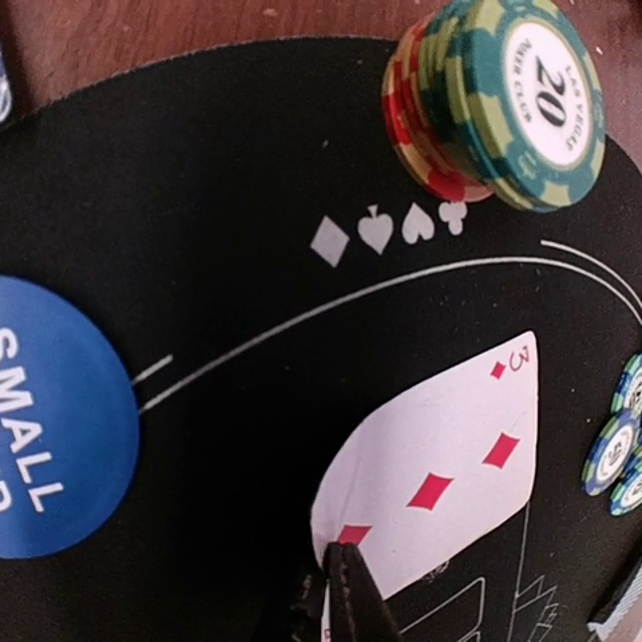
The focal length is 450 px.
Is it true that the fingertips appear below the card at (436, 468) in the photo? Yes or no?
yes
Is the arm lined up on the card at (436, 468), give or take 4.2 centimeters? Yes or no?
yes
